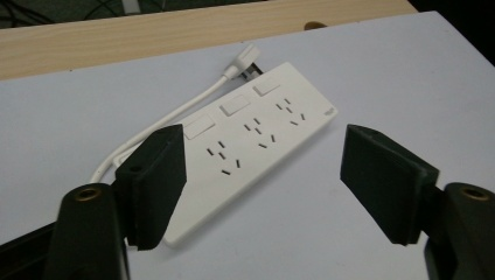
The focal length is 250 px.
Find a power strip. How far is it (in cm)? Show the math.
Pixel: (250, 127)
Edge pixels: (199, 111), (255, 181)
Size in pixels = √((255 − 199)² + (181 − 111)²) = 90 px
Real size ≈ 8.4 cm
Distance from the camera = focal length × real size ÷ size in pixels = 250 × 8.4 ÷ 90 = 23.3 cm
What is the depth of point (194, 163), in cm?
21.5
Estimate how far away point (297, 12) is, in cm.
41.9
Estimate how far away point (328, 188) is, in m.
0.253
